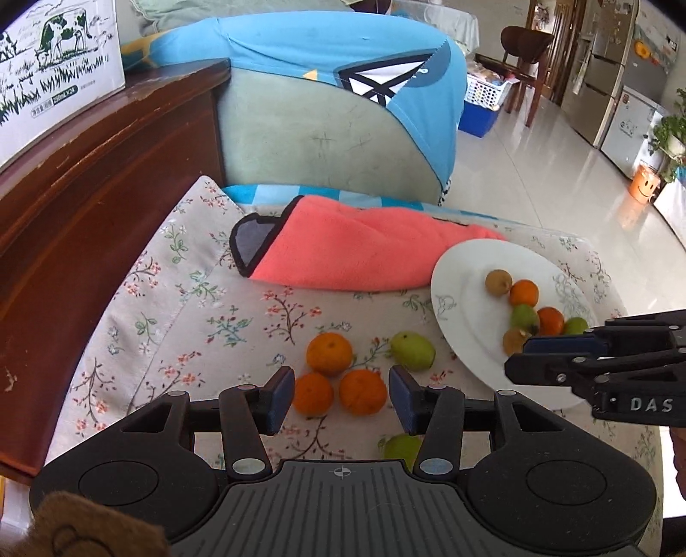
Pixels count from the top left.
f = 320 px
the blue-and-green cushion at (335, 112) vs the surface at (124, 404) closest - The surface at (124, 404).
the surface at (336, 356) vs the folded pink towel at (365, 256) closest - The surface at (336, 356).
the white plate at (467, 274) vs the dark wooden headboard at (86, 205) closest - The dark wooden headboard.
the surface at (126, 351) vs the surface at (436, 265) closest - The surface at (126, 351).
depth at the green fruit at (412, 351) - 23.5 centimeters.
